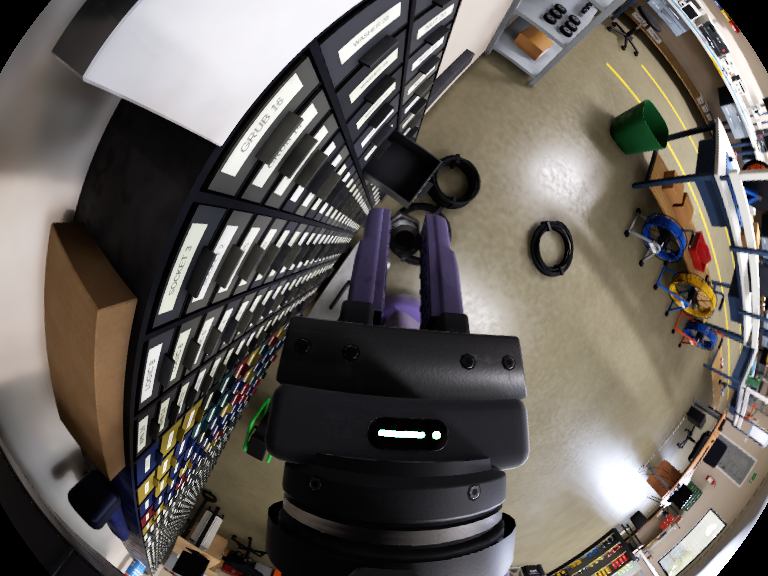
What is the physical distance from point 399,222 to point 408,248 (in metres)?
0.014

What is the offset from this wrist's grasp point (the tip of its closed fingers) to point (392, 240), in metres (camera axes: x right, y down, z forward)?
(-0.007, 0.009, -0.003)

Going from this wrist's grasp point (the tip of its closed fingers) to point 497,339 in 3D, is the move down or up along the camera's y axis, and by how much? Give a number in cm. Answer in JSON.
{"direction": "down", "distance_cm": 4.6}

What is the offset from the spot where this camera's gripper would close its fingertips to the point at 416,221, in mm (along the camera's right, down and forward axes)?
(6, -4, 10)

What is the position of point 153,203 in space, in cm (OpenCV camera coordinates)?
(-15.6, -5.7, 12.5)

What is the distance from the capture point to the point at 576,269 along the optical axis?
1.509m

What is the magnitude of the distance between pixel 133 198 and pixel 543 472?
122.52 inches

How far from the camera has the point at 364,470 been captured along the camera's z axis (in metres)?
0.044

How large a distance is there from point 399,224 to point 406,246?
14 mm

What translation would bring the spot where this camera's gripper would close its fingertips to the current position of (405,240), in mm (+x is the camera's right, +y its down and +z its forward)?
(0, 7, 9)

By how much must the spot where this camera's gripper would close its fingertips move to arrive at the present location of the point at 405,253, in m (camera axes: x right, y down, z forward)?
(0.000, 0.015, 0.000)

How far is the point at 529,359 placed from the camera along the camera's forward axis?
1.619 m

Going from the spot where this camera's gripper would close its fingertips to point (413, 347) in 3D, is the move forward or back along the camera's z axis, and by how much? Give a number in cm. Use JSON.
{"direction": "back", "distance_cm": 5.7}

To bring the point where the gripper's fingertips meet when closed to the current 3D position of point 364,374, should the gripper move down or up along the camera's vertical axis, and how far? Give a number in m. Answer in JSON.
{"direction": "down", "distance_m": 0.053}

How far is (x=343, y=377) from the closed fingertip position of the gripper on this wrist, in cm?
8.5

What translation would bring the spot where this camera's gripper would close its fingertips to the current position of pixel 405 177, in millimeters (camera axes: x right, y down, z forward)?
(36, -209, 415)

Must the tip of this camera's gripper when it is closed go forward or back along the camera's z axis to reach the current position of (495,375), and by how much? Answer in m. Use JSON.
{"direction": "back", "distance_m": 0.060}

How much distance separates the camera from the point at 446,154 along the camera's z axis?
1.399m

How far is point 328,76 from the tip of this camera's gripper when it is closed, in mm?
152

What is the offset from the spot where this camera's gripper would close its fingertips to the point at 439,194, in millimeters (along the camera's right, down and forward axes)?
(279, -458, 1182)
